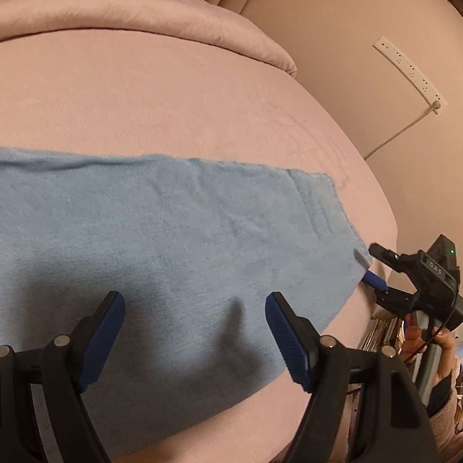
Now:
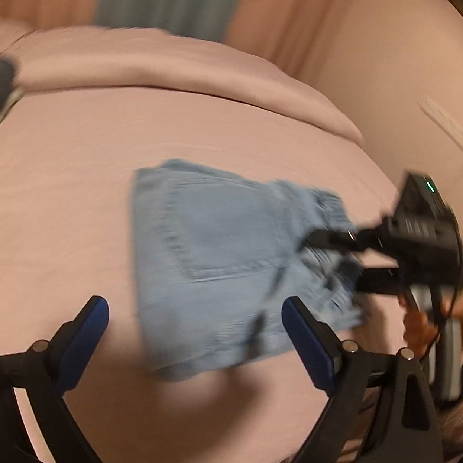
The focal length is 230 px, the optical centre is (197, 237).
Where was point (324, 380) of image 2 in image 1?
on the gripper
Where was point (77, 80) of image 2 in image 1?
out of view
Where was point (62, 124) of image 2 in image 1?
out of view
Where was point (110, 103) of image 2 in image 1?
out of view
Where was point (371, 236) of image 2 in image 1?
moved
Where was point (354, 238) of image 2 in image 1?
moved
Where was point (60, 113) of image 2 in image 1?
out of view
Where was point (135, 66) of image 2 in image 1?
out of view
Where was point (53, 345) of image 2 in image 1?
on the gripper
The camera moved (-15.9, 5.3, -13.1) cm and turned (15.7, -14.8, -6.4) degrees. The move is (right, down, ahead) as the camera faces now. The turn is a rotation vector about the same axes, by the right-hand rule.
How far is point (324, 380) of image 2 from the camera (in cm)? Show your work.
Match in image 1: it moves with the camera, so can't triangulate
Estimated depth ≈ 6.3 cm
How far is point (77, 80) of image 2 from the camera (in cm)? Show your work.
Match in image 1: out of view, so can't triangulate
Estimated depth ≈ 33.9 cm
